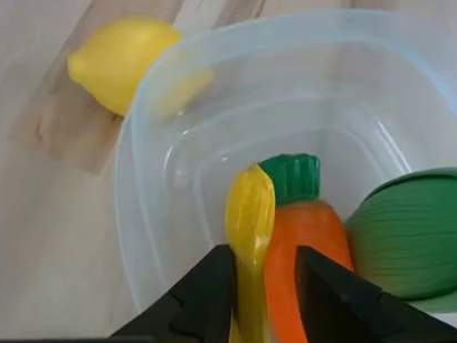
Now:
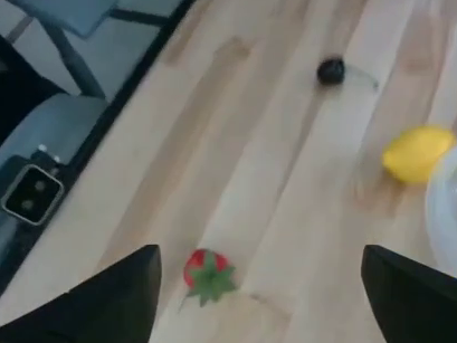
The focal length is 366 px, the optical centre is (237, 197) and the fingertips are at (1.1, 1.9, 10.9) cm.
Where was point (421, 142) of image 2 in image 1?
[131, 43]
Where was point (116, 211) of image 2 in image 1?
out of view
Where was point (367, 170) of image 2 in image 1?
[64, 92]
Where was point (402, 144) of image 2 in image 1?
[99, 43]
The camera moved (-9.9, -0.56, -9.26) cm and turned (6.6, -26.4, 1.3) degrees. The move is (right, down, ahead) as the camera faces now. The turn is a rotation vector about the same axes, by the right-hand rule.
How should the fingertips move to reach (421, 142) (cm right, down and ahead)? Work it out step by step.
Same point in image 1: (131, 43)
Lens distortion: small
Corrected for the turn = (131, 43) rotated by (-6.6, 26.4, -1.3) degrees = (301, 95)
Parallax in x = 301 - 421 = -120 px
Pixels from centre = 301 - 237 = 64 px
Depth = (focal length * move right - pixels from centre * move ahead) / parallax = (366 * (-9.9) - 64 * (-9.26)) / (-120) = (-3623.4 - (-592.64)) / (-120) = -3030.76 / (-120) = 25.3 cm
Right of the camera: about 12.9 cm
Down from the camera: about -3.9 cm
Offset = (right, down, depth) - fingertips = (12.9, -3.9, 25.3) - (1.1, 1.9, 10.9) = (11.8, -5.8, 14.4) cm
Between the fingers? no
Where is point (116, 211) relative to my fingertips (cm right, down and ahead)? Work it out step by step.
Same point in image 1: out of view, so can't triangulate
Depth: about 31.8 cm
Right of the camera = (x - centre x) * depth / focal length = (116 - 237) * 31.8 / 366 = -10.5 cm
Down from the camera = (y - centre y) * depth / focal length = (211 - 197) * 31.8 / 366 = 1.2 cm
Offset = (right, down, depth) - fingertips = (-10.5, 1.2, 31.8) - (1.1, 1.9, 10.9) = (-11.6, -0.7, 20.9) cm
Between the fingers? no
